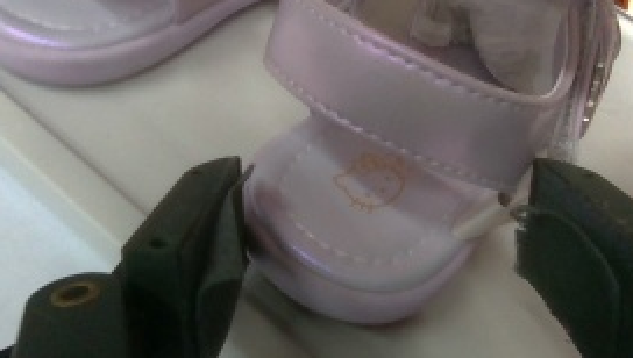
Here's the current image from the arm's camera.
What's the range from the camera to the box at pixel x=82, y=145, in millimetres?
Approximately 125 mm.
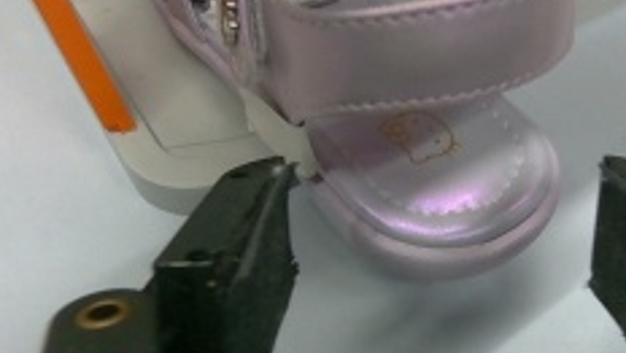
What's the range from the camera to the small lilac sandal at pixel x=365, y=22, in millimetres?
Approximately 94 mm.
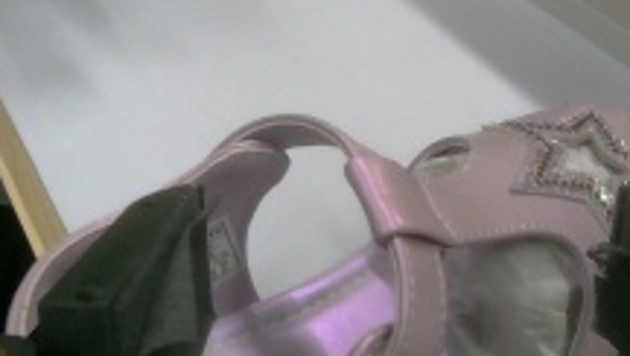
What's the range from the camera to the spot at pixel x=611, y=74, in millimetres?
Approximately 244 mm.
